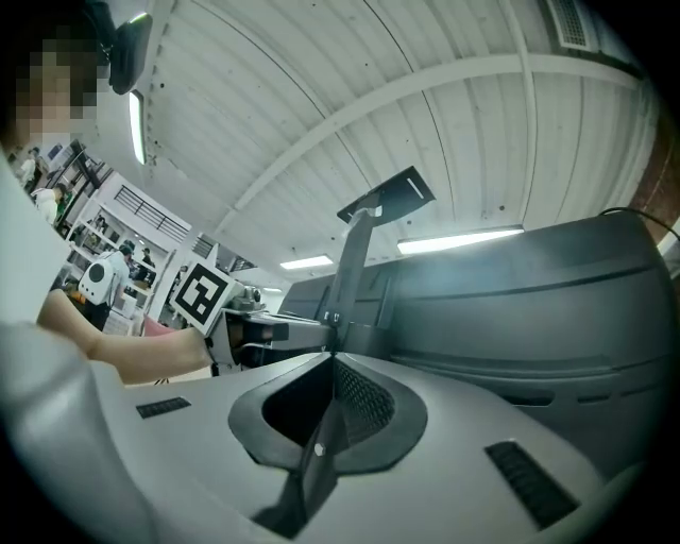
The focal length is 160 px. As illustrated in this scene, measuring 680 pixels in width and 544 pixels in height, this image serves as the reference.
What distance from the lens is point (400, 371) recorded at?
0.252 ft

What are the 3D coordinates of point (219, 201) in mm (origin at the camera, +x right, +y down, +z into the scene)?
(-1905, -1181, 2164)

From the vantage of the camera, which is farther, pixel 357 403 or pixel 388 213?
pixel 388 213

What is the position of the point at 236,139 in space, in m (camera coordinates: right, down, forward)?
(-1.031, -1.386, 1.218)

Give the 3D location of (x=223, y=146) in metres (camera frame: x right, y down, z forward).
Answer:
(-1.243, -1.411, 1.283)

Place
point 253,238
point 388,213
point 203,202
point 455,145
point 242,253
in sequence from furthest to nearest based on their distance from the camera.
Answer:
point 242,253
point 253,238
point 203,202
point 455,145
point 388,213

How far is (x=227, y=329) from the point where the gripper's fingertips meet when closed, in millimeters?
109

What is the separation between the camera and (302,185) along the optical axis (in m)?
1.682

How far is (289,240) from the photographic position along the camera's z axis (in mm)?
2892

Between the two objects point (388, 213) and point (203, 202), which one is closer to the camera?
point (388, 213)

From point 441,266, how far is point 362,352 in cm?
24.4

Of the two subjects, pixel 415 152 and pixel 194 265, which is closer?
pixel 194 265

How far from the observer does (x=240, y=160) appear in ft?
4.796

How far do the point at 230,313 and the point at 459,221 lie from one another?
2.133 meters

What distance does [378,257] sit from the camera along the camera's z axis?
2.676 m

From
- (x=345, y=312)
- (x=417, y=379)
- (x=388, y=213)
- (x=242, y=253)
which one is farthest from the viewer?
(x=242, y=253)

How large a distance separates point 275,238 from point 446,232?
2.782 meters

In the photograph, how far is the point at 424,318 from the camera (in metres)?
0.243

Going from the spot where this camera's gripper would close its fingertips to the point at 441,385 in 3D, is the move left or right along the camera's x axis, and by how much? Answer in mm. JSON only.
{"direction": "right", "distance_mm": 57}

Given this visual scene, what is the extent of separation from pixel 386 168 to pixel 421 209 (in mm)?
614

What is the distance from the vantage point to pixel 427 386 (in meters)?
0.060

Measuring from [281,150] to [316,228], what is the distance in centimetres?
123.2

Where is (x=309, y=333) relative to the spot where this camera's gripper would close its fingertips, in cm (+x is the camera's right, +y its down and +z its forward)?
(-2.3, 1.5, 6.9)

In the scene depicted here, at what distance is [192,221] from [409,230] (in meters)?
4.182

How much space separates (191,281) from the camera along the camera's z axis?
14.4 centimetres

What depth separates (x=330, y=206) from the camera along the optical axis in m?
1.902

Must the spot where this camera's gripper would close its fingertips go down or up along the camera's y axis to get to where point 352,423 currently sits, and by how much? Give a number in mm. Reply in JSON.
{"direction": "down", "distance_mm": 40}
